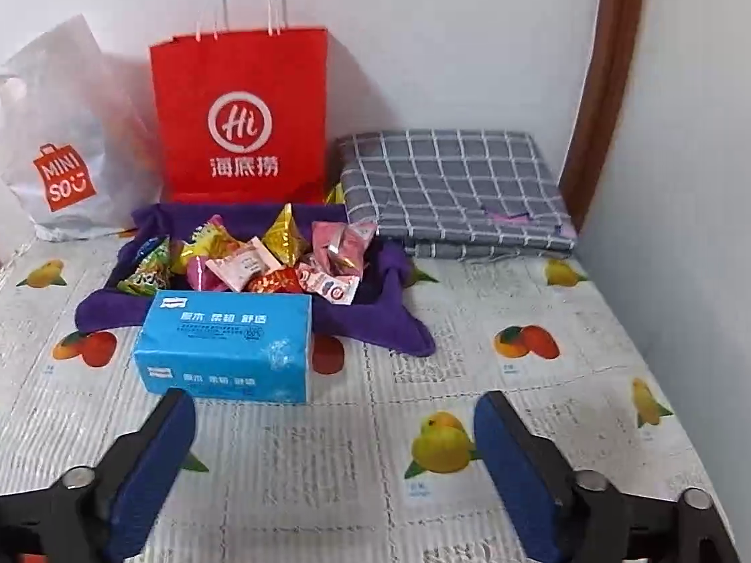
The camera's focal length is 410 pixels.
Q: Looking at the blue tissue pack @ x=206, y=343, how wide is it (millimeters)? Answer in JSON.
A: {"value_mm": 99}
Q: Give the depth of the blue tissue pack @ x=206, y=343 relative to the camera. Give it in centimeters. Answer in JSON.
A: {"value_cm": 34}
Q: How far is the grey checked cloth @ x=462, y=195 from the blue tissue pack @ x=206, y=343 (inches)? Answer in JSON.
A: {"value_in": 17}
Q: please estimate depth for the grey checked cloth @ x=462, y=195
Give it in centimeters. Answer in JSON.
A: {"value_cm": 58}
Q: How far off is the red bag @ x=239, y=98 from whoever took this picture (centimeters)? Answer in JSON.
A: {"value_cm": 48}
